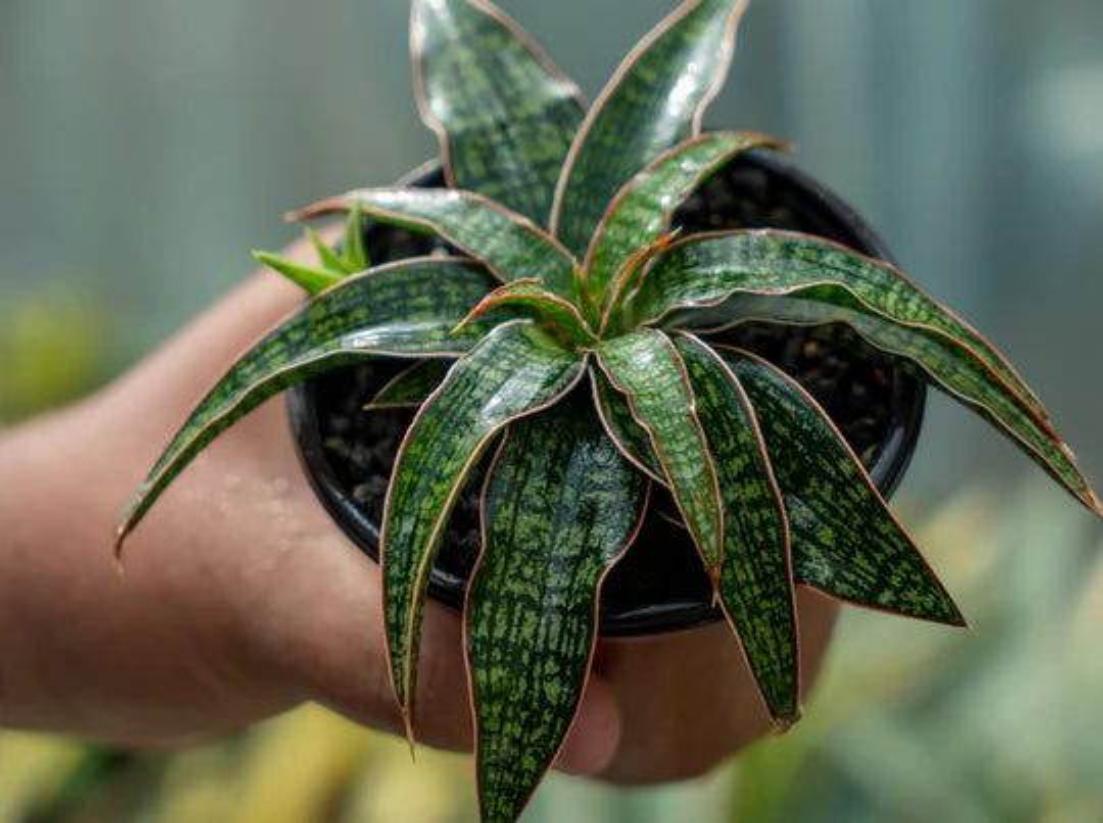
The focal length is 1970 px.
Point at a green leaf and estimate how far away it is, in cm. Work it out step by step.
Position in the image: (544, 591)
Edge pixels: (499, 819), (577, 395)
Apparent size = √((577 - 499)² + (819 - 395)²) = 431 px
Real size ≈ 6.9 cm
Depth = focal length × real size / apparent size = 1970 × 6.9 / 431 = 31.5 cm
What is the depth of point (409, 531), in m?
0.31
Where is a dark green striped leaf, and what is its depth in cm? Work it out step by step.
Position in the image: (450, 460)
Edge pixels: (409, 734), (523, 321)
Apparent size = √((523 - 409)² + (734 - 321)²) = 428 px
Real size ≈ 6.8 cm
Depth = focal length × real size / apparent size = 1970 × 6.8 / 428 = 31.3 cm
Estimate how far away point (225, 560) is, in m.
0.38
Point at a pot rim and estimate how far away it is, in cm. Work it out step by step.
Position in the image: (666, 611)
Edge pixels: (336, 519), (905, 372)
Apparent size = √((905 - 336)² + (519 - 372)²) = 588 px
Real size ≈ 10.3 cm
Depth = focal length × real size / apparent size = 1970 × 10.3 / 588 = 34.5 cm
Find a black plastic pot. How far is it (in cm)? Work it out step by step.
Position in the image: (662, 546)
Edge pixels: (331, 515), (889, 258)
Apparent size = √((889 - 331)² + (515 - 258)²) = 614 px
Real size ≈ 10.7 cm
Depth = focal length × real size / apparent size = 1970 × 10.7 / 614 = 34.3 cm
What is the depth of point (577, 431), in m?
0.33
